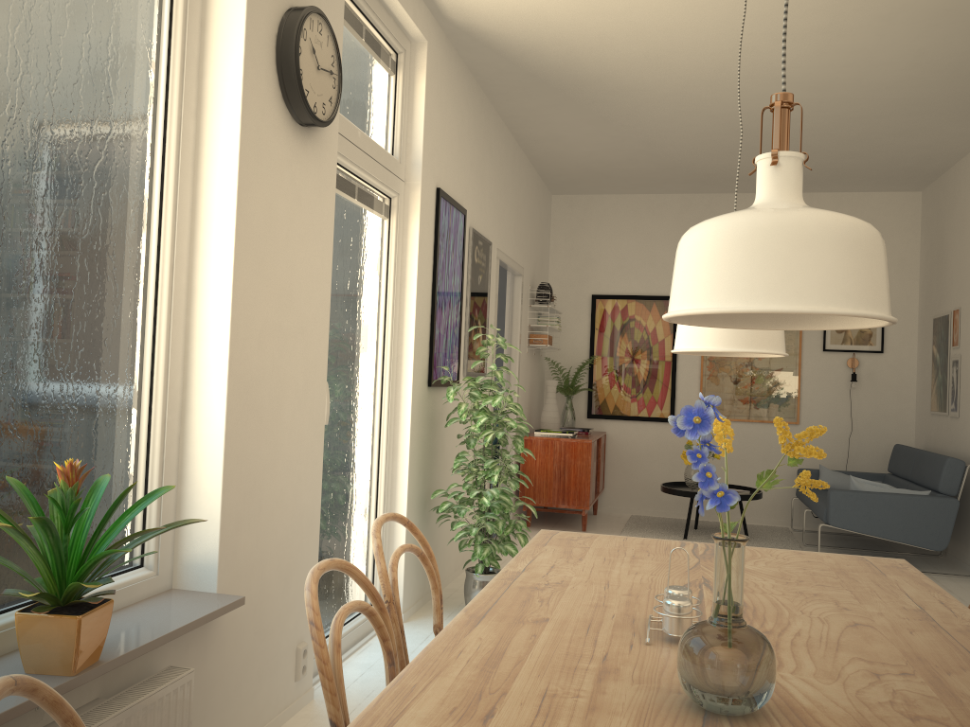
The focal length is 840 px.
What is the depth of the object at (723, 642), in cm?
104.5
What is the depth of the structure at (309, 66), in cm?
270.9
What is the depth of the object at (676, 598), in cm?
134.1
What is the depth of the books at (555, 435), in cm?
660.3
